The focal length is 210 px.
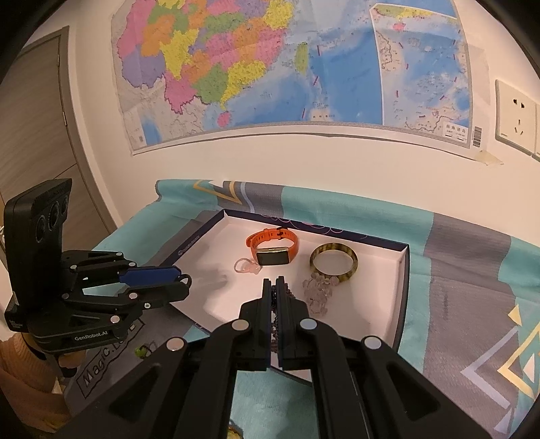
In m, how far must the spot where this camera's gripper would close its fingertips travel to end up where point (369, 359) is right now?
0.080

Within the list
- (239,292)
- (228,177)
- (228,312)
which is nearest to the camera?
(228,312)

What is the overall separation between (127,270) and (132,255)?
0.782 ft

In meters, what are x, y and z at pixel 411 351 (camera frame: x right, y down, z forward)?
(0.139, 0.117, 0.145)

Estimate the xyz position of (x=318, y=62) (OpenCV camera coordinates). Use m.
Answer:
(0.065, -0.236, 0.209)

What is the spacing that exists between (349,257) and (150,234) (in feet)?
1.281

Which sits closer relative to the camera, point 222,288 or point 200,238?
point 222,288

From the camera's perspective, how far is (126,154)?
0.640m

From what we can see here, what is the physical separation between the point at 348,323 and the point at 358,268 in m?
0.077

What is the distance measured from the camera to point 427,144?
20.1cm

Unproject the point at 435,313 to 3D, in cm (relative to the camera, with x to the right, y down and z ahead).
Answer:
(18.5, 9.0, 16.6)

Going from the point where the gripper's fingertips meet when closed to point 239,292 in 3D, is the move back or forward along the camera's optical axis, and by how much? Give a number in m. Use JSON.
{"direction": "forward", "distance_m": 0.116}

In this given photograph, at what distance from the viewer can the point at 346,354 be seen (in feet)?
0.220

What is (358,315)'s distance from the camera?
19.4 centimetres

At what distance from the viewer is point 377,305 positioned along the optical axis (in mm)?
198

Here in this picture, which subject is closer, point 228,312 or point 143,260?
point 228,312

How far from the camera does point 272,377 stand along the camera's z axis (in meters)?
0.159

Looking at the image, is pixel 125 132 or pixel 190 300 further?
pixel 125 132

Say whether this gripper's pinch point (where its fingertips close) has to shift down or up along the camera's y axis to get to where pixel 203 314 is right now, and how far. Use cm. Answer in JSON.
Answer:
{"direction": "down", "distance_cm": 6.0}

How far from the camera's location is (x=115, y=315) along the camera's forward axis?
103 millimetres

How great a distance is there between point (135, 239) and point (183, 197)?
177 mm

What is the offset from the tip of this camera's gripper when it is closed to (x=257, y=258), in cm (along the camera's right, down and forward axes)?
(-1.9, -0.4, 13.8)

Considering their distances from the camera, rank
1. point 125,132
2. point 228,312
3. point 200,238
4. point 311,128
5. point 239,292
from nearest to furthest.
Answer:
1. point 228,312
2. point 239,292
3. point 311,128
4. point 200,238
5. point 125,132

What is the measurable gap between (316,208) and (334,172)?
0.066m

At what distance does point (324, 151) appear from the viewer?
0.293 meters

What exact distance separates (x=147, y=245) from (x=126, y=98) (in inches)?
20.59

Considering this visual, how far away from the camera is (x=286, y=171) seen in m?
0.349
